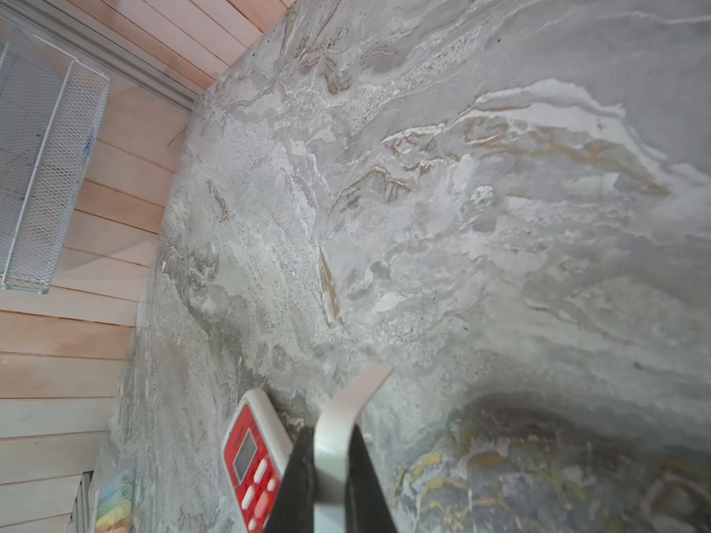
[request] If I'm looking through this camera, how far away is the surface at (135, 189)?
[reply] 589mm
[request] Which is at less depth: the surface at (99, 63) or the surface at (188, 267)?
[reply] the surface at (188, 267)
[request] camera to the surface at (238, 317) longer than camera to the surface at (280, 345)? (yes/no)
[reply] yes
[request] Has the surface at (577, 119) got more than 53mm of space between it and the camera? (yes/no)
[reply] yes
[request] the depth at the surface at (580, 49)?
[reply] 129mm
